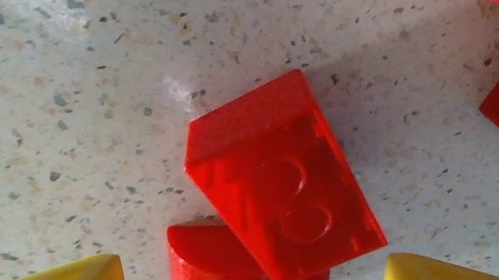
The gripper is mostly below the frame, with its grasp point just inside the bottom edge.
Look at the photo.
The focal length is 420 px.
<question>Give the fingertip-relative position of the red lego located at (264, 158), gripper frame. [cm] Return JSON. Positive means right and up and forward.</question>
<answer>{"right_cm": 0.3, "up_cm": 2.3, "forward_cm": 1.2}</answer>
